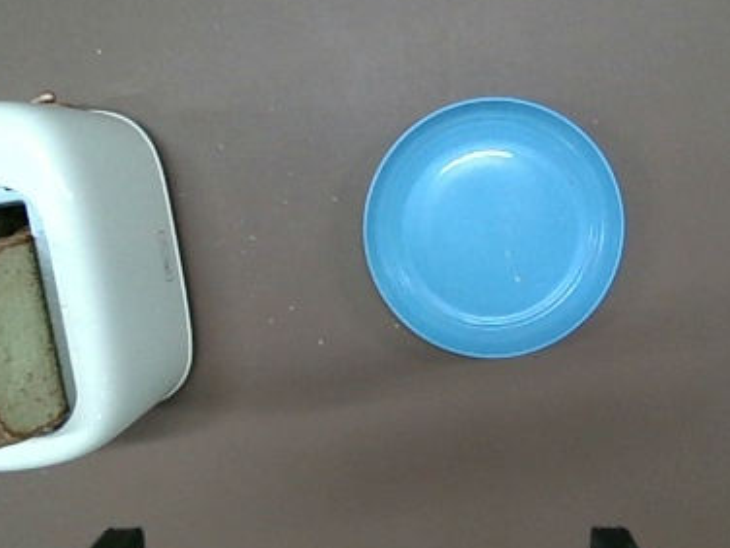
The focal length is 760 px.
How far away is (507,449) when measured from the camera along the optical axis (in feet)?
2.009

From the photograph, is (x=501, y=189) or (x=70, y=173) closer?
(x=70, y=173)

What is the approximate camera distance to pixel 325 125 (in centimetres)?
58.9

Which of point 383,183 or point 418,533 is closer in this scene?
point 383,183

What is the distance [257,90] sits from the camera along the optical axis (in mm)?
590

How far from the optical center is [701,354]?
0.590 meters

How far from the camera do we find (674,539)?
611mm

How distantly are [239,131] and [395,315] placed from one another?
0.190m

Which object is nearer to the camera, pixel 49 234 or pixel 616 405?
pixel 49 234

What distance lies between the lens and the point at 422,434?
2.022 ft

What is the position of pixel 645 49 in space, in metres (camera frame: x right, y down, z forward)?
(0.217, -0.173, 0.562)

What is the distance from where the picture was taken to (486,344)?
1.919 feet

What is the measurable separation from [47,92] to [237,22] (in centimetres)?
16.0

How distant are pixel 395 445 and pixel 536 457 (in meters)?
0.117

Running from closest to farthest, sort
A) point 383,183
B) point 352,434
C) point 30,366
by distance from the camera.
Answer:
1. point 30,366
2. point 383,183
3. point 352,434

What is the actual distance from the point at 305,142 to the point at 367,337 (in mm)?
162

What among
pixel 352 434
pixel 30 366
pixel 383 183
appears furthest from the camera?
pixel 352 434

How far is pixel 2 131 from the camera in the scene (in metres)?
0.446

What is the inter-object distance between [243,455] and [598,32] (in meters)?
0.441

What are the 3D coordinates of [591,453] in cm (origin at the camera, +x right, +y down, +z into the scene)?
(18.6, 14.7, 60.7)

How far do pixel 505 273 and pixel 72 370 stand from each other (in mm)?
315

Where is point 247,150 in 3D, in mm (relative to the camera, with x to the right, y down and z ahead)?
(-91, -97, 597)

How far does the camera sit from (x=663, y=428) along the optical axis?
1.969 feet
